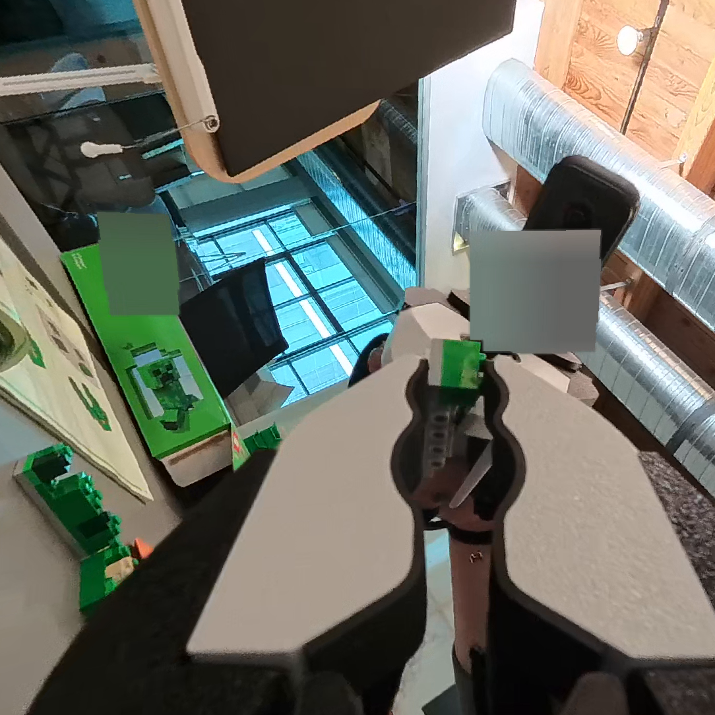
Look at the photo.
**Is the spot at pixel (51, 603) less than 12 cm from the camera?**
nope

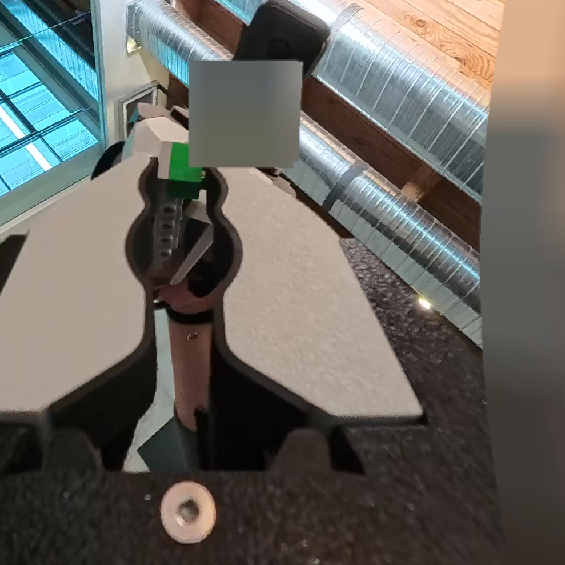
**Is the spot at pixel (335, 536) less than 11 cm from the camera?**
yep

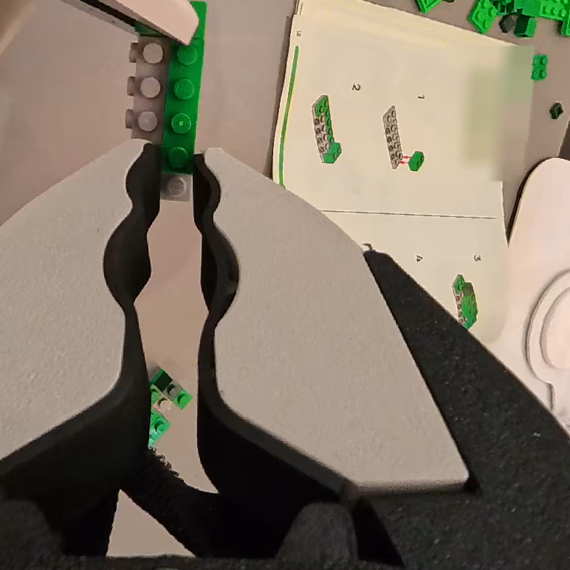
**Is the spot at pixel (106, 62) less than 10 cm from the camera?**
nope

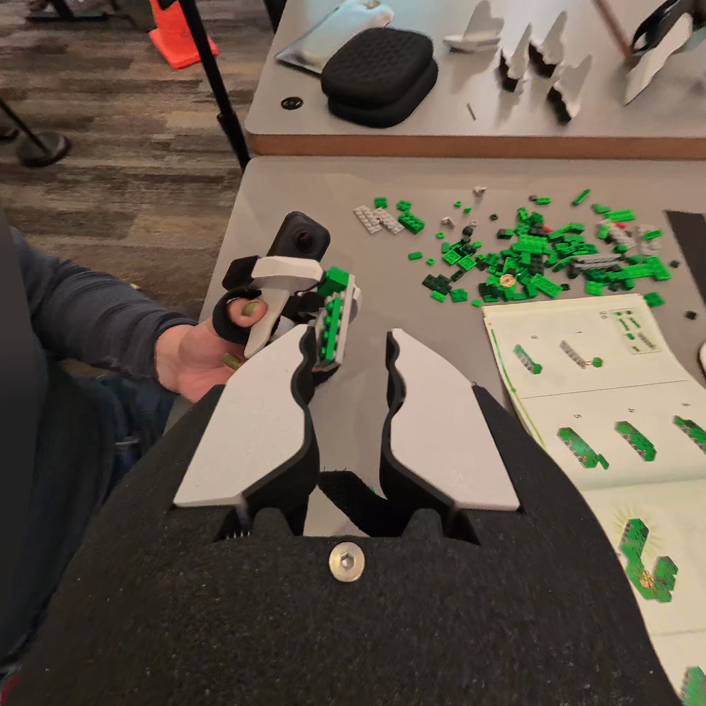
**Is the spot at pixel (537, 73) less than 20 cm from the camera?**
nope

